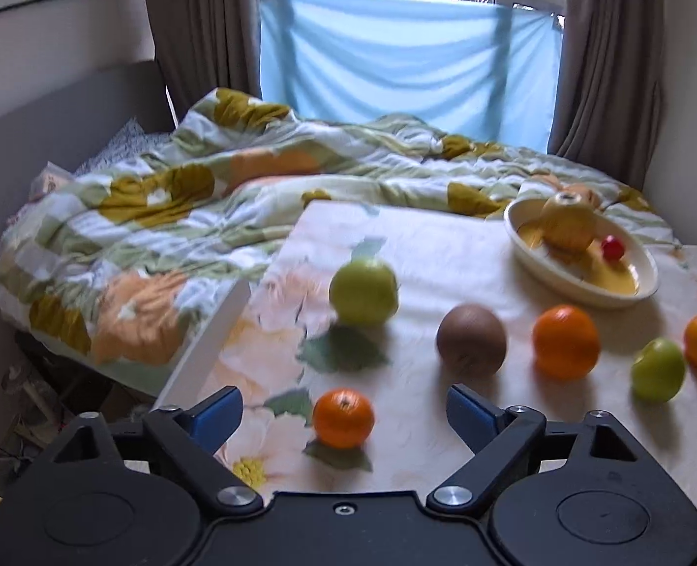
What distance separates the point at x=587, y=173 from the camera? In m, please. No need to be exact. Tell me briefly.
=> In camera coordinates, the point at x=587, y=173 has a depth of 1.08 m.
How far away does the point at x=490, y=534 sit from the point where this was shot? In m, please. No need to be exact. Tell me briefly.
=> Relative to the camera, the point at x=490, y=534 sits at a depth of 0.05 m.
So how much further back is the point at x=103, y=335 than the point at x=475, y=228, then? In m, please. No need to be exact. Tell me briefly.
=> The point at x=103, y=335 sits deeper in the scene than the point at x=475, y=228, by 0.15 m.
